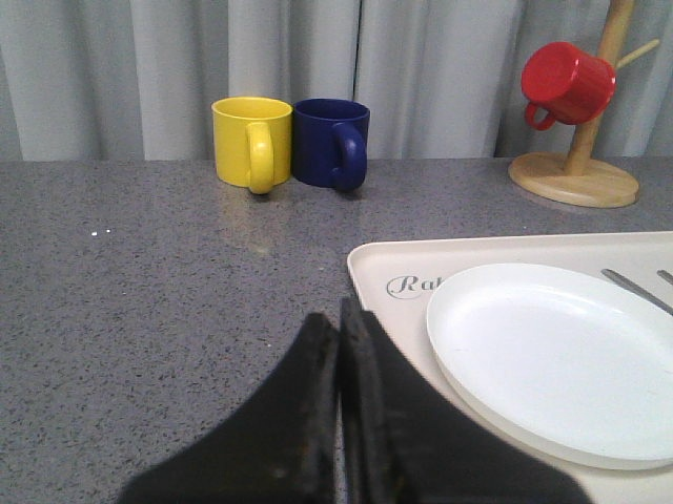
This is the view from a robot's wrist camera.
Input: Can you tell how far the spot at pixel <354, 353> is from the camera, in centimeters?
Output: 10.1 centimeters
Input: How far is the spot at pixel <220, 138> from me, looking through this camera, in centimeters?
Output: 56.9 centimeters
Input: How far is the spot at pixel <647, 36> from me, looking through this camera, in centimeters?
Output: 67.0 centimeters
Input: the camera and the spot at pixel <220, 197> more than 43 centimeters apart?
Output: yes
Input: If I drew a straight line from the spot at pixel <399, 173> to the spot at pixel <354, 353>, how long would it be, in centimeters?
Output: 55.6 centimeters
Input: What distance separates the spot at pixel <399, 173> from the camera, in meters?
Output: 0.644 meters
